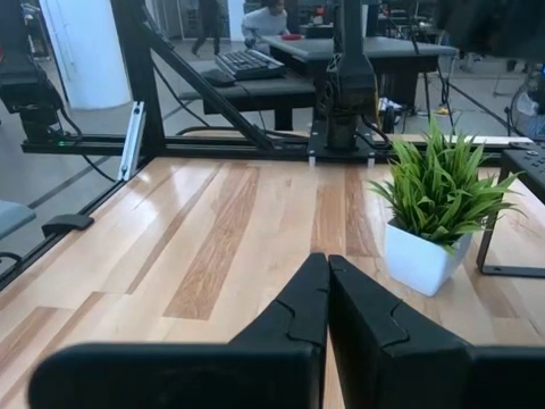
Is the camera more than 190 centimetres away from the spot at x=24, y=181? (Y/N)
Y
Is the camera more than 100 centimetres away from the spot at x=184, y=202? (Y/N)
N
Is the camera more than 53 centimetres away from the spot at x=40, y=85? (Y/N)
Y
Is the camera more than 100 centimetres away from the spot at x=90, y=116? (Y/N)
Y
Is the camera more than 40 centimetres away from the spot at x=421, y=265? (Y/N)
N
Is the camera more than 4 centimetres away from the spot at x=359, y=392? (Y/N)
Y
